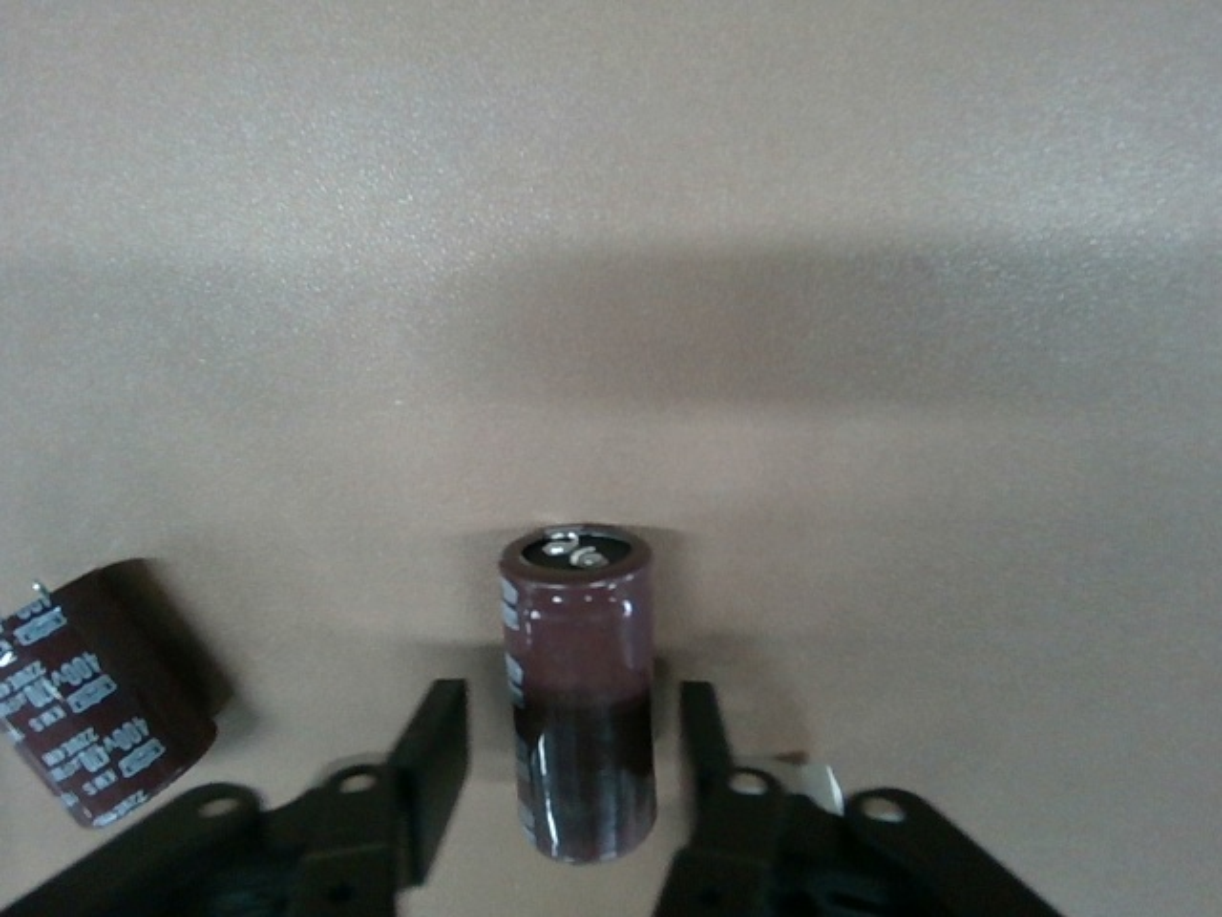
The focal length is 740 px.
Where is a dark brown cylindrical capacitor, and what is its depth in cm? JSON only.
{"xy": [575, 581], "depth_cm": 13.2}
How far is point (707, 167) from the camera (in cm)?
13.8
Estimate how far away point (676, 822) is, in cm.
17.6
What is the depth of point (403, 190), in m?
0.14
